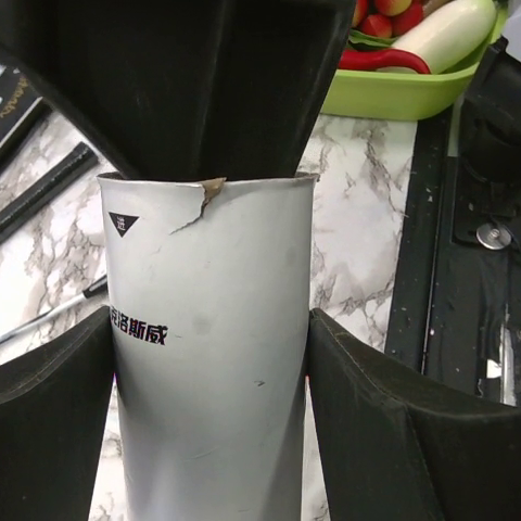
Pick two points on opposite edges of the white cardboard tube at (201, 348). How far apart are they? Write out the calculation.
True span ≈ 5.5 cm
Opposite edges: (115, 348), (304, 349)
Span in pixels = √((304 − 115)² + (349 − 348)²) = 189 px
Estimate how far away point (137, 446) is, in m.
0.126
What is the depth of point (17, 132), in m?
0.549
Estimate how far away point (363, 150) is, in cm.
48.5
